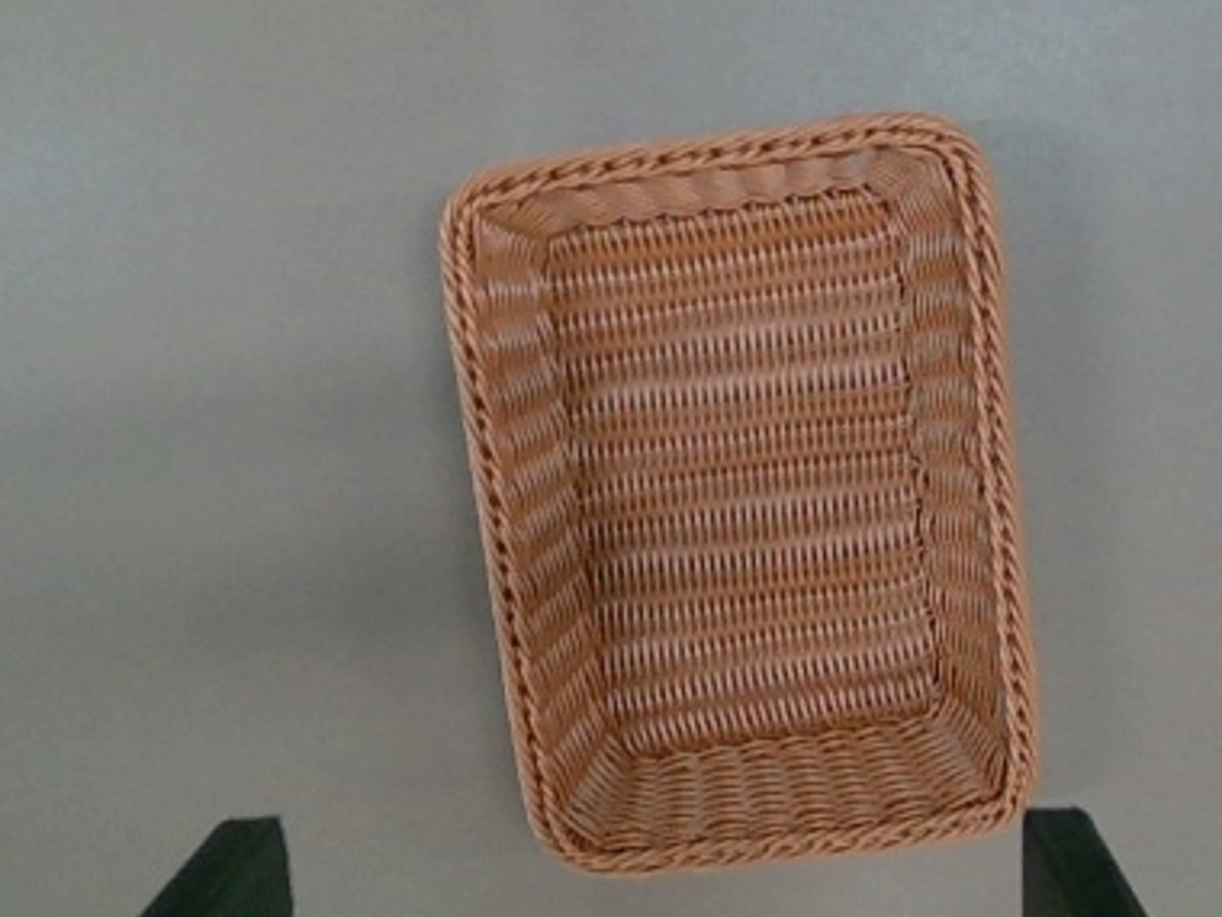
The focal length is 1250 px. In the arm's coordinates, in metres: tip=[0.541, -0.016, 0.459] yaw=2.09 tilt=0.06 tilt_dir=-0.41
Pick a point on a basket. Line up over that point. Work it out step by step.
Basket: at (728, 342)
Where the gripper would land: (754, 365)
Error right in the picture ≈ -0.013 m
Error up in the picture ≈ 0.011 m
Picture right, in the arm's axes = (cos(yaw), sin(yaw)) = (cos(2.09), sin(2.09)) = (-0.496, 0.868)
Picture up, in the arm's axes = (-sin(yaw), cos(yaw)) = (-0.868, -0.496)
Move = error right × picture right + error up × picture up = -0.013 × (-0.496, 0.868) + 0.011 × (-0.868, -0.496) = (-0.003, -0.017) m
Target = tip + move = (0.541, -0.016) + (-0.003, -0.017) = (0.538, -0.033) m
Distance to move = √((-0.003)² + (-0.017)²) = 0.017 m
Lined up already (within 0.02 m)? 0.017 < 0.02, so yes
